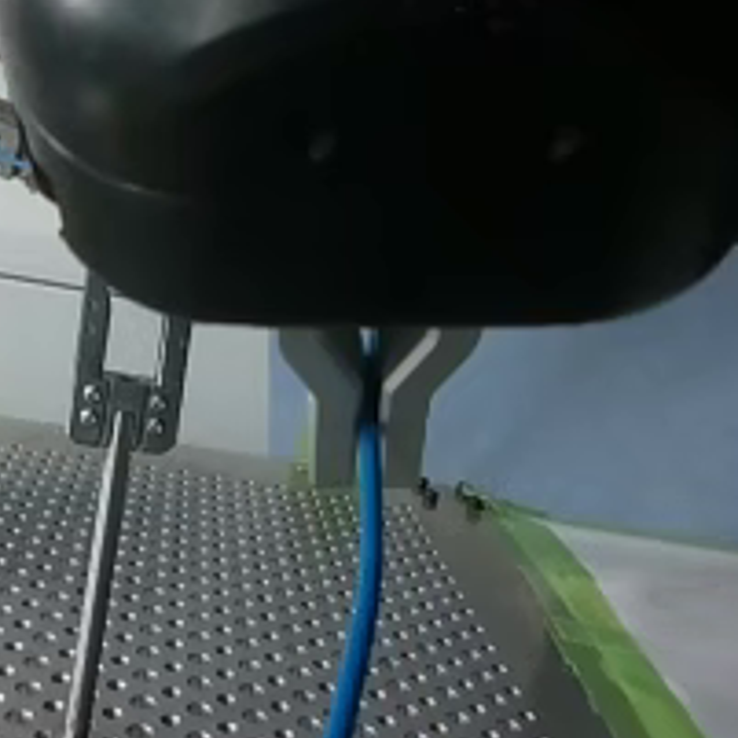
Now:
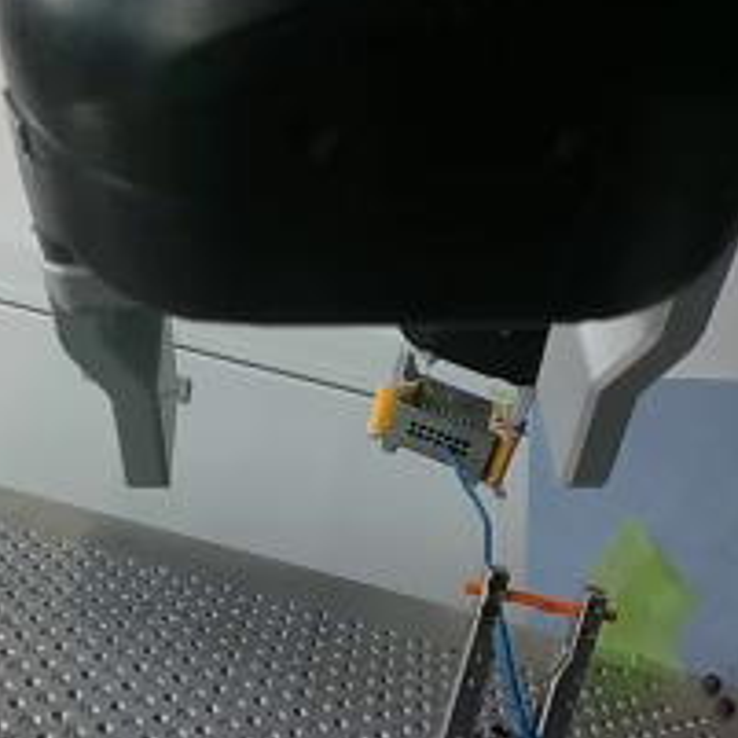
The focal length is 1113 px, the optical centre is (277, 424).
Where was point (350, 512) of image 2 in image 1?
hidden
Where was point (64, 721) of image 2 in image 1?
out of view
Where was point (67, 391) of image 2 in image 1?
out of view
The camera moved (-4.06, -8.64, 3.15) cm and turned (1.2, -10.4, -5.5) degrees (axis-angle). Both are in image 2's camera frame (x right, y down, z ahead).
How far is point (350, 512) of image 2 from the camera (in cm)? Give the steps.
Same point in image 1: hidden, so can't triangulate
Estimated depth ~ 117.0 cm
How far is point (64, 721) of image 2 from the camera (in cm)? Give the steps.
Same point in image 1: out of view, so can't triangulate
Estimated depth ~ 47.9 cm
